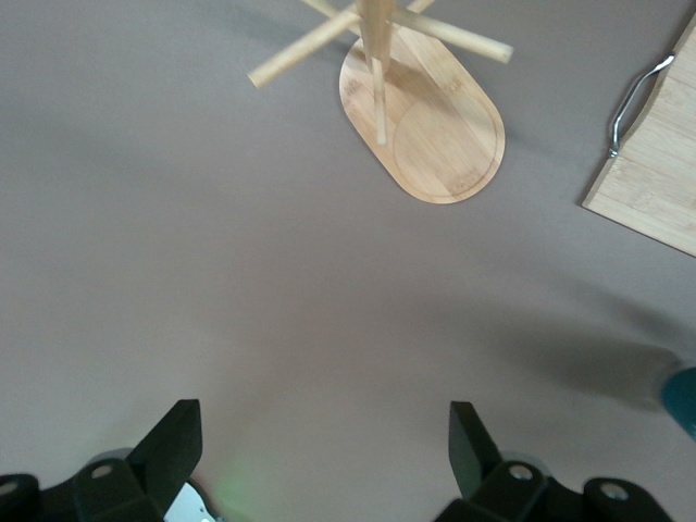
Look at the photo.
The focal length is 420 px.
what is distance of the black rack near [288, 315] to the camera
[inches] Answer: No black rack in view
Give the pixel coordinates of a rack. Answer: [435, 131]
